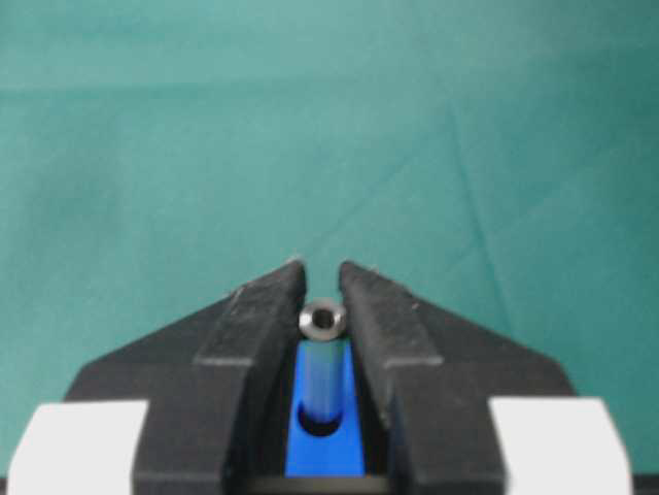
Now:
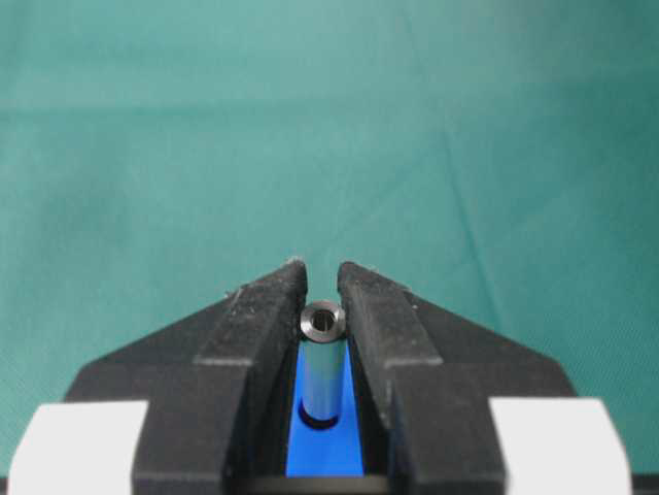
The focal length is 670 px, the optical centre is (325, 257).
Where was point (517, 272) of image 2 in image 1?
[524, 262]
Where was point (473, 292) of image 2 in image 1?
[479, 283]
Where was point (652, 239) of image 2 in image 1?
out of view
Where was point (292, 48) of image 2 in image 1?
[290, 23]
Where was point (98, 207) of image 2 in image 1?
[88, 195]
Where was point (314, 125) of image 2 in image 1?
[313, 106]
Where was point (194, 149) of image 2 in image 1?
[187, 132]
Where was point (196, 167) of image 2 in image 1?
[190, 152]
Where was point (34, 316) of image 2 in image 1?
[23, 311]
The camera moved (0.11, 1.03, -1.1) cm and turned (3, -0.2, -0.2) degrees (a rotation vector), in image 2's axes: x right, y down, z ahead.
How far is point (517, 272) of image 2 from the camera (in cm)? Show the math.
In image 1: (524, 262)
Lens distortion: small
With the camera's turn undone = (524, 262) rotated by (-3, 0.2, 0.2) degrees = (527, 298)
Parallax in y = 298 - 272 = 26 px
Pixels from centre = 298 - 257 = 41 px
Depth = (focal length * move down - pixels from centre * move ahead) / parallax = (670 * 1.03 - 41 * (-1.1)) / 26 = (690.1 - (-45.1)) / 26 = 735.2 / 26 = 28.3 cm
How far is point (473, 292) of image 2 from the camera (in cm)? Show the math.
In image 1: (479, 283)
Lens distortion: small
With the camera's turn undone = (479, 283) rotated by (-3, 0.2, 0.2) degrees = (482, 319)
Parallax in y = 319 - 292 = 27 px
Pixels from centre = 319 - 257 = 62 px
Depth = (focal length * move down - pixels from centre * move ahead) / parallax = (670 * 1.03 - 62 * (-1.1)) / 27 = (690.1 - (-68.2)) / 27 = 758.3 / 27 = 28.1 cm
